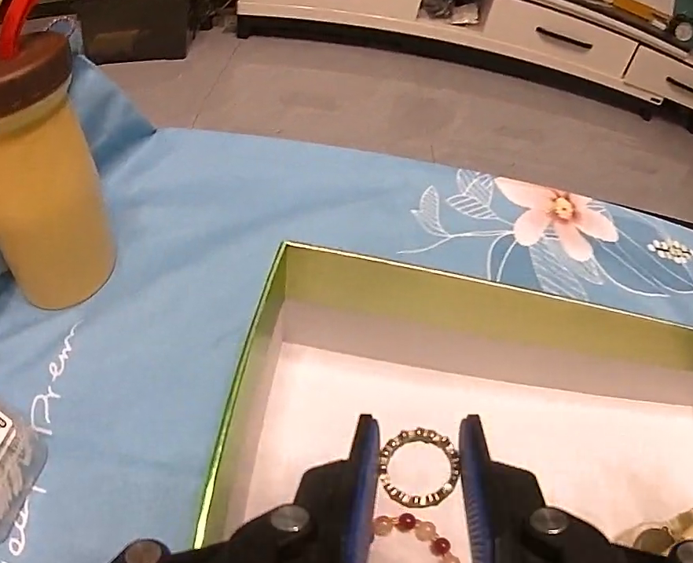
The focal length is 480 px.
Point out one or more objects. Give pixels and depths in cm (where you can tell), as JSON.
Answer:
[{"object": "metal ring bracelet", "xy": [417, 468]}, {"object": "yellow bottle", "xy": [48, 201], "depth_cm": 20.3}, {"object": "green box", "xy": [260, 358]}, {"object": "table", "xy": [229, 217], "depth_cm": 30.6}]

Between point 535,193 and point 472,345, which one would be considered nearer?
point 472,345

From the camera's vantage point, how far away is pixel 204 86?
1.301 meters

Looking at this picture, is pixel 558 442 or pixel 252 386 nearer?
pixel 252 386

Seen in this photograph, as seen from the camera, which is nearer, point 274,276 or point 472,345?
point 274,276

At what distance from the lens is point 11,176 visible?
0.183 metres

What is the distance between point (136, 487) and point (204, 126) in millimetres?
1134

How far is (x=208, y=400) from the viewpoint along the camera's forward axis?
0.223m

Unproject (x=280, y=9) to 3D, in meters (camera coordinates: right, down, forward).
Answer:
(-0.249, -0.914, 1.441)

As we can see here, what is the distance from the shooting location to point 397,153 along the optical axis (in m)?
1.202

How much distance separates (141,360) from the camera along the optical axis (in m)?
0.232

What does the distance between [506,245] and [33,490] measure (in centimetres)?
32.7

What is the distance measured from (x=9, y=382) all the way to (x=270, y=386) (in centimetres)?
14.8

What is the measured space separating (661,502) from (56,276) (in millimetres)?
356

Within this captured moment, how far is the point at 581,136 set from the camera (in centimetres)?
146.3

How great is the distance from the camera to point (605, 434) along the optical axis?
23.1 centimetres

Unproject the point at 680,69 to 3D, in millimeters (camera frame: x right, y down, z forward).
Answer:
(1306, -895, 1472)

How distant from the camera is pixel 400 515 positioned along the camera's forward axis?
193 millimetres
